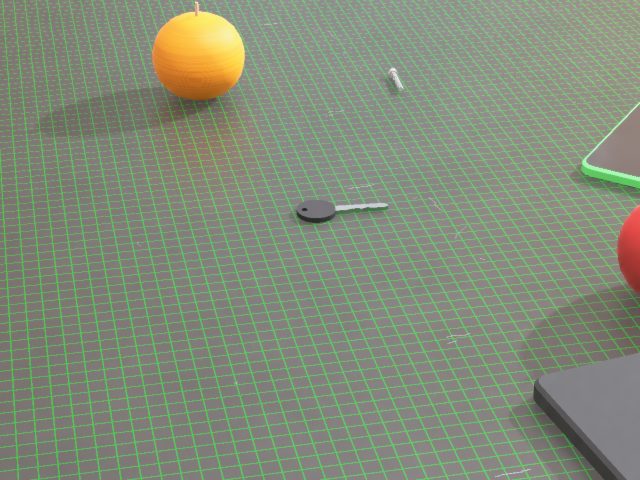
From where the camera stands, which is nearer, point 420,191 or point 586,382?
point 586,382

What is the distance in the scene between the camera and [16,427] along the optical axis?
2.315ft

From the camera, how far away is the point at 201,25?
1018mm

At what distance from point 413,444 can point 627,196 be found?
0.30 metres

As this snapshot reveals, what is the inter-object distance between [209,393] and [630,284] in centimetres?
24.4

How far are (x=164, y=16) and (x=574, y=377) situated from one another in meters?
0.60

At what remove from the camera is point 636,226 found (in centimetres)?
78.6

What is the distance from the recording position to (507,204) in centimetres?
91.2

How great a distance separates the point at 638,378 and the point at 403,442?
0.13 metres

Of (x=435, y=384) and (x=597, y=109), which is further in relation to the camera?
(x=597, y=109)

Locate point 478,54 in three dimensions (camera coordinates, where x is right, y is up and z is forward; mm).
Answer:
(125, 146, 1131)

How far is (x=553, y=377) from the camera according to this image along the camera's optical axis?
2.375 feet

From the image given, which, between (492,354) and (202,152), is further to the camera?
(202,152)

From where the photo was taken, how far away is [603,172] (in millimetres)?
937

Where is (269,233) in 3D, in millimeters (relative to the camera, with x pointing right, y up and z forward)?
(-31, 4, 877)

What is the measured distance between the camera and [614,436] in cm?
68.2

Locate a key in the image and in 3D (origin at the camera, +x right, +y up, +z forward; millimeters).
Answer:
(329, 211), at (6, 18, 895)

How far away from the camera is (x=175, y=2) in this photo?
1231 millimetres
